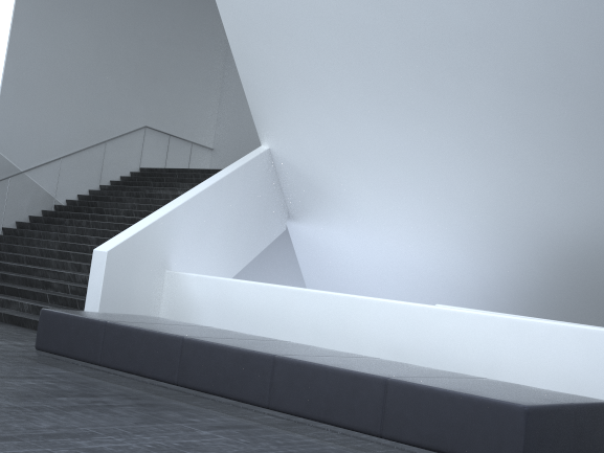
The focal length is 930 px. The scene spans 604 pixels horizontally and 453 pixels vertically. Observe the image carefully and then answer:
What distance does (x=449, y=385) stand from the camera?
272 inches

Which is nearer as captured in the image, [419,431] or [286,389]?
[419,431]

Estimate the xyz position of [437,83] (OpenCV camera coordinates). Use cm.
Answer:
(193, -205, 1312)

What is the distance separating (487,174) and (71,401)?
8.02m

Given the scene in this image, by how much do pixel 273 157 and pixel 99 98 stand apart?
621 centimetres

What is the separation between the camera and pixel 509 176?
13.5m

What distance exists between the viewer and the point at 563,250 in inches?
546

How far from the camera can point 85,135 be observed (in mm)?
22268

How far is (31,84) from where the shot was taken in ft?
67.3

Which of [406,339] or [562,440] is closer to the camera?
[562,440]

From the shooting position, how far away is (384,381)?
692 centimetres

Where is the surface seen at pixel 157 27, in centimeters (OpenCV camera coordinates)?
(-382, -526, 2440)

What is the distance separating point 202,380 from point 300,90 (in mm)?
8593

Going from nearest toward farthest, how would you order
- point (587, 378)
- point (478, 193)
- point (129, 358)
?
1. point (129, 358)
2. point (587, 378)
3. point (478, 193)

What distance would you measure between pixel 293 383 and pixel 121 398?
1666 millimetres

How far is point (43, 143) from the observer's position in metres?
21.0

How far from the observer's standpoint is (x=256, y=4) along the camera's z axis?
1496 centimetres

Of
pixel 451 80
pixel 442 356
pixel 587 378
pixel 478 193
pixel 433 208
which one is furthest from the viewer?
pixel 433 208

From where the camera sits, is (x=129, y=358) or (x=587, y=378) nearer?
(x=129, y=358)

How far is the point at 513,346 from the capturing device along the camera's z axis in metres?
10.4

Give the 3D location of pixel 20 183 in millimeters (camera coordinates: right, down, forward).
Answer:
(-6185, -951, 20520)

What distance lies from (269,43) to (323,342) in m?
5.71

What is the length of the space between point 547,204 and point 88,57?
12.8 meters
